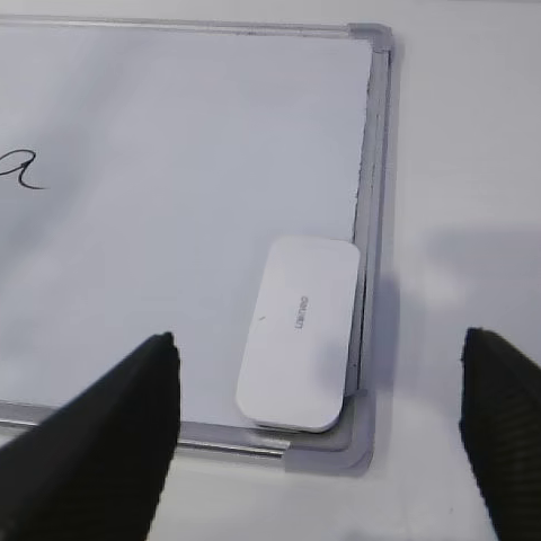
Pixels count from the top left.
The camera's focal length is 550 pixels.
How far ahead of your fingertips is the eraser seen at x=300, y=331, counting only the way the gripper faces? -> Still 18.2 cm.
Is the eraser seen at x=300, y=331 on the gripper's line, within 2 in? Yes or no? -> no
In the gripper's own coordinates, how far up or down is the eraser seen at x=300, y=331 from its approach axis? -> Go 10.9 cm down.
